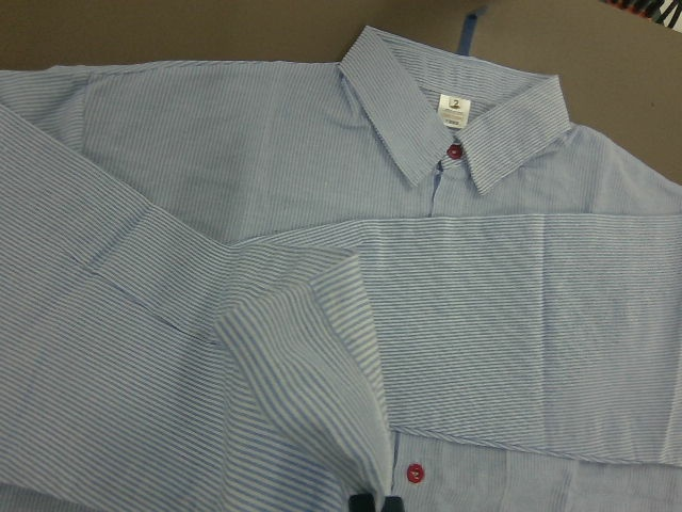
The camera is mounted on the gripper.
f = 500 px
Any idea how far the spot at <633, 227> is from the spot at <658, 339>? I need it in cm. No need to be exact. Format: JSON
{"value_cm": 10}
Could you work out the distance between the spot at <635, 319> and the spot at <16, 218>? I need it in cm. No need to be exact. Format: JSON
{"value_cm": 46}
How far does the spot at <409, 217> lie from the point of view of this shot? I need it in cm. No need to be exact. Format: JSON
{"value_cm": 38}
what's the real distance the spot at <649, 387> to the spot at <409, 217>
I need it in cm. No need to be exact. Format: JSON
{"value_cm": 24}
what is distance of the spot at <633, 227> to the camera
I need it in cm. No need to be exact. Format: JSON
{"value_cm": 42}
Between the spot at <436, 181> and the spot at <16, 218>, which is further from where the shot was taken? Format: JSON
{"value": "spot at <436, 181>"}
From where this photo was taken, how far away is the spot at <635, 319>? I need it in cm. No need to be exact. Format: JSON
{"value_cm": 41}
What's the camera depth reading for the spot at <649, 387>? I need it in cm. No need to be exact. Format: JSON
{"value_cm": 40}
